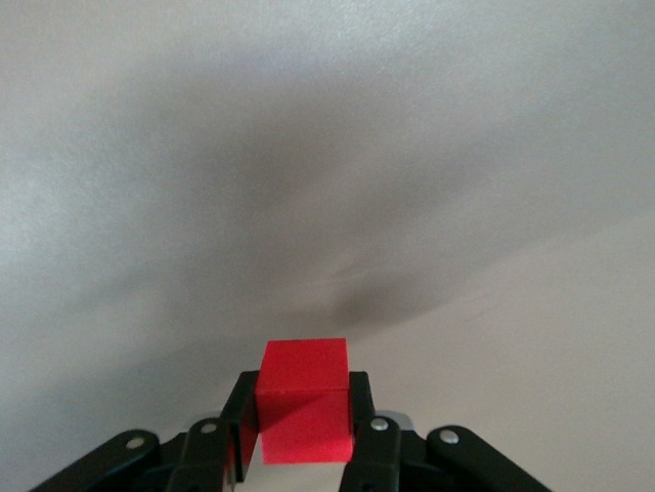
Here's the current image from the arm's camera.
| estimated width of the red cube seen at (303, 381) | 3.4 cm. |
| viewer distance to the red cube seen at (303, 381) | 14.5 cm. |
